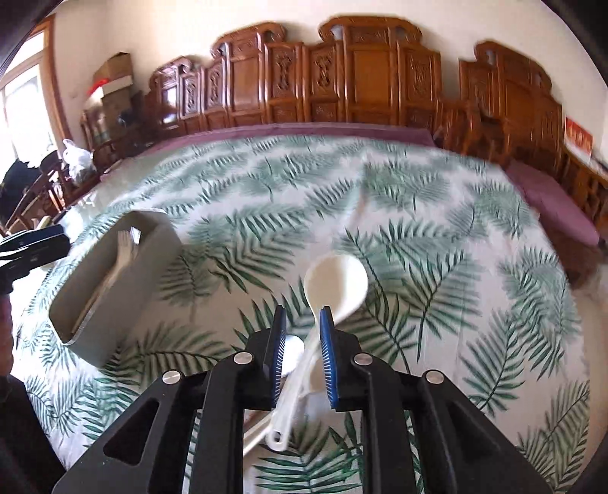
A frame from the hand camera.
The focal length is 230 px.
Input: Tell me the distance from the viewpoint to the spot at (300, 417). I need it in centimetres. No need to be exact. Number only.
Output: 14
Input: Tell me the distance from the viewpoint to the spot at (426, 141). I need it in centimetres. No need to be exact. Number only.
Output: 79
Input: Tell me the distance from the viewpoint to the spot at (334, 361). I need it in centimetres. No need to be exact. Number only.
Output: 8
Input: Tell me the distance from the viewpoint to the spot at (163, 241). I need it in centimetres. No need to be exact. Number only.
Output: 24
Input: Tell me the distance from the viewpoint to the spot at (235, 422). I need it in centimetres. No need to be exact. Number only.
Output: 5
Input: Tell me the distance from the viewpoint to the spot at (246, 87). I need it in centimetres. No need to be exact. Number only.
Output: 108
